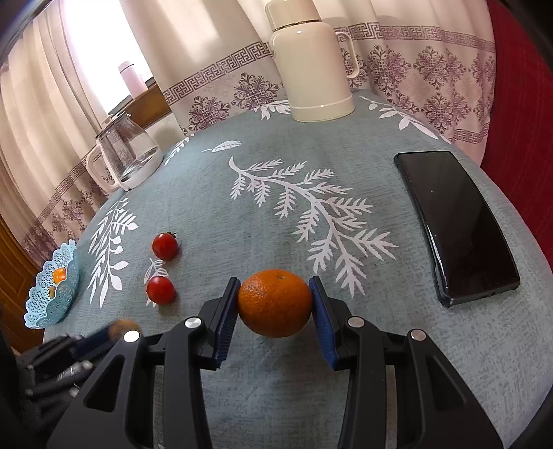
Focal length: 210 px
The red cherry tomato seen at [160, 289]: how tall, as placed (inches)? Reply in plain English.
I'd say 0.8 inches.
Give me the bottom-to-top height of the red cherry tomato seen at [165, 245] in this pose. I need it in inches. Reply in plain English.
Its top is 0.9 inches up.
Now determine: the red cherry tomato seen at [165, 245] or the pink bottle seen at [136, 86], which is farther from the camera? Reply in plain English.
The pink bottle is deeper.
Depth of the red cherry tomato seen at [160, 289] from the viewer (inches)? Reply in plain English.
It's 6.4 inches away.
